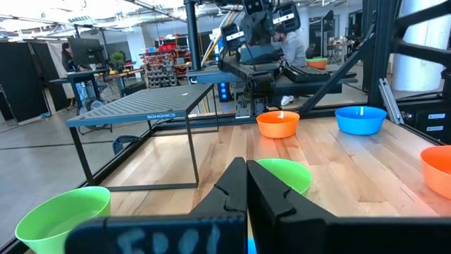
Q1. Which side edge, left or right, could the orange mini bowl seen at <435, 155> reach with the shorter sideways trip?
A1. Right.

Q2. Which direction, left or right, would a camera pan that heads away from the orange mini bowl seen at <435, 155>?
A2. Left.

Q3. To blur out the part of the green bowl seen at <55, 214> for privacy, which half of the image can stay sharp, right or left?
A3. Right.

